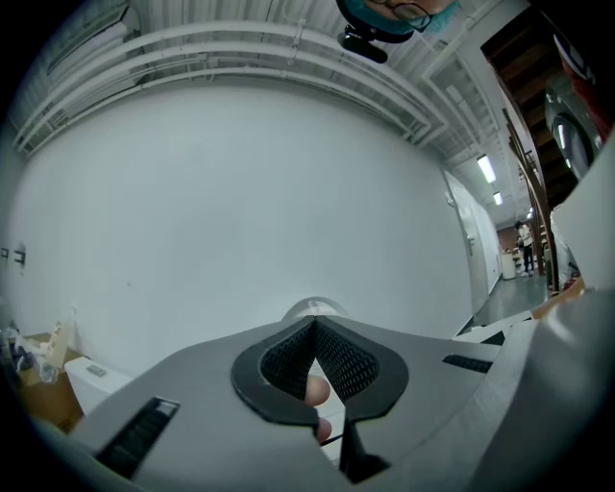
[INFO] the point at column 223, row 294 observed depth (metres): 0.439
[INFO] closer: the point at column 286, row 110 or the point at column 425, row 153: point at column 286, row 110
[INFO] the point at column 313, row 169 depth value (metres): 0.680
